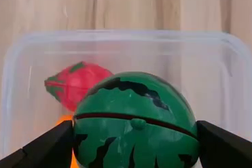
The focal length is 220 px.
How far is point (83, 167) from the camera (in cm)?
9.0
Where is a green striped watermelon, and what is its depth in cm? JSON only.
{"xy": [136, 134], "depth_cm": 8.3}
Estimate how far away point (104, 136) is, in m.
0.085
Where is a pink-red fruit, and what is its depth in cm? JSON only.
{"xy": [76, 81], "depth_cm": 18.0}
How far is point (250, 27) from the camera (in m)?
0.238
